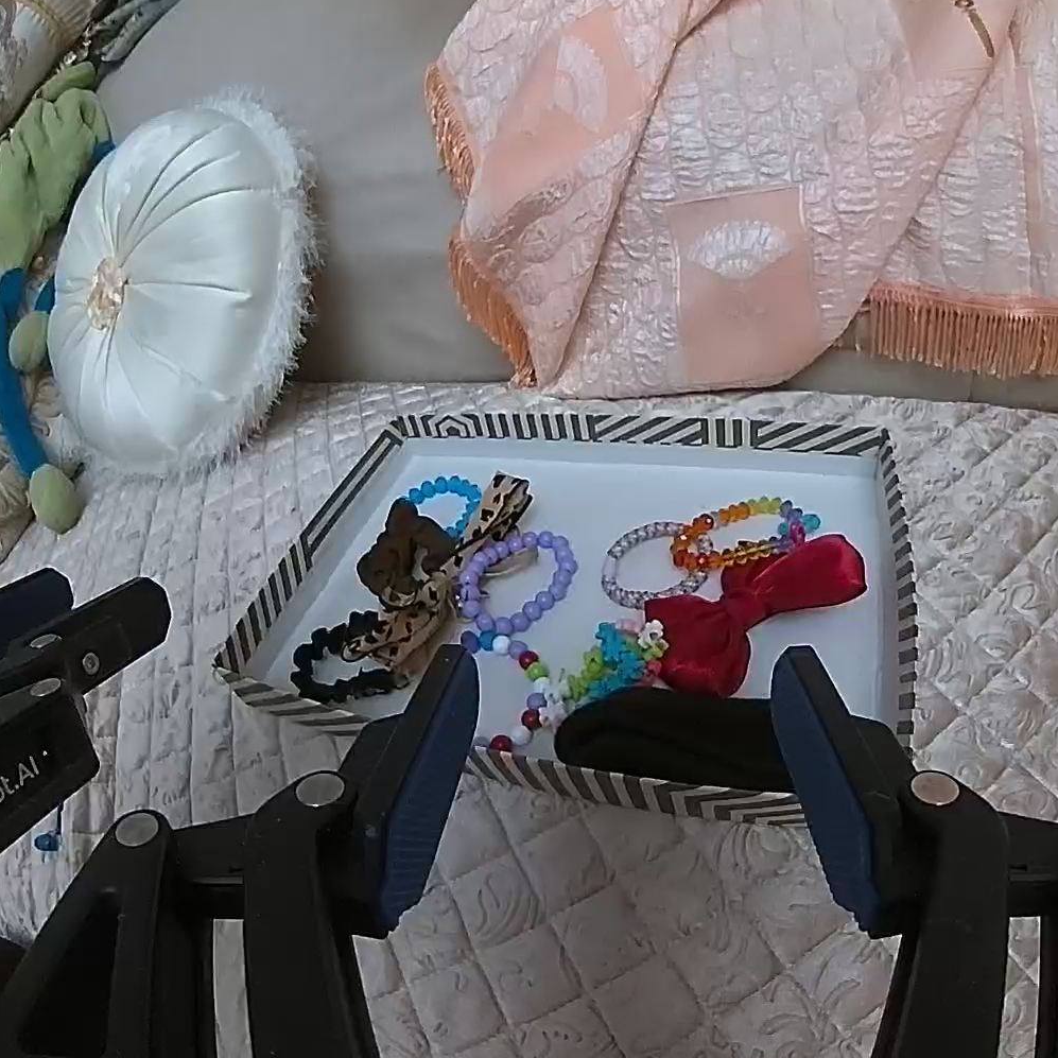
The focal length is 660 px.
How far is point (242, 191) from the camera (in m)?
0.450
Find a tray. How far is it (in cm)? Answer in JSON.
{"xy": [606, 472], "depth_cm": 41.6}
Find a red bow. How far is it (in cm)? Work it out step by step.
Location: (706, 659)
Opposite edges: (661, 660), (865, 574)
Span in pixels = √((865 − 661)² + (660 − 574)²) = 221 px
Physical span ≈ 10.1 cm
Distance = focal length × physical span / span in pixels = 660 × 10.1 / 221 = 30.2 cm
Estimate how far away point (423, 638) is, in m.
0.310
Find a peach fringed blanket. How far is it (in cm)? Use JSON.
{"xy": [971, 74], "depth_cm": 30.2}
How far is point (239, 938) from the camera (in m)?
0.202
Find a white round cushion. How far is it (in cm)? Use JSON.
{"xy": [181, 271], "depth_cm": 44.6}
